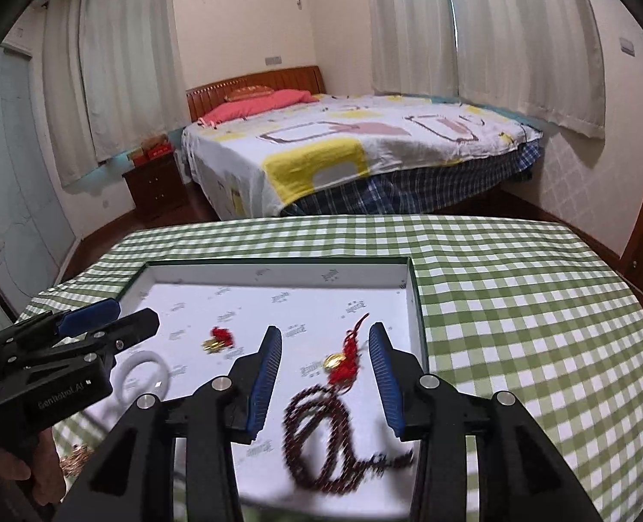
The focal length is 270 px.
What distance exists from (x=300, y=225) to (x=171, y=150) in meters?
1.89

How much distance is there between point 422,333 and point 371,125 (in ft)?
2.16

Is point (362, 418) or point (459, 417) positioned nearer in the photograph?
point (459, 417)

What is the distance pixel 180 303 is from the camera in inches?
10.84

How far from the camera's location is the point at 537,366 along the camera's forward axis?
0.15 m

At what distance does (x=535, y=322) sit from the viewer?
7.38 inches

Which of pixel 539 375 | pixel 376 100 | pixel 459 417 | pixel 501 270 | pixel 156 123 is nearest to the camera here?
pixel 459 417

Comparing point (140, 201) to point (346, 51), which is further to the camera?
point (346, 51)

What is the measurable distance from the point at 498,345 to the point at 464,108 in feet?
4.70

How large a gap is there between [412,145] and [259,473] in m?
0.67

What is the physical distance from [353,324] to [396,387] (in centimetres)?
15.0

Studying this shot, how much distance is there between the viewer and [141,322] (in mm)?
130

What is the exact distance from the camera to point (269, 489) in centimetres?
12.0

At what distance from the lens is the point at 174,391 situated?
0.18 m

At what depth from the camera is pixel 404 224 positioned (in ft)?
1.25

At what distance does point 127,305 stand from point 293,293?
21.6cm

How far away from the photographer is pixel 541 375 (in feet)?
0.48

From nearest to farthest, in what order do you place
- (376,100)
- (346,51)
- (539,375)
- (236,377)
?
(236,377), (539,375), (376,100), (346,51)

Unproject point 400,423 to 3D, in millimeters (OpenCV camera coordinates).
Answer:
(23, 47, 63)

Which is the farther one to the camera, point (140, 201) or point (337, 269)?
point (140, 201)

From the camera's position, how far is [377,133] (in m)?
0.56

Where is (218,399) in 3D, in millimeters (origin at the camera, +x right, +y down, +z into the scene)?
(-30, 40, 65)

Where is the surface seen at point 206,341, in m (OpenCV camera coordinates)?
(-0.110, 0.076, 0.226)
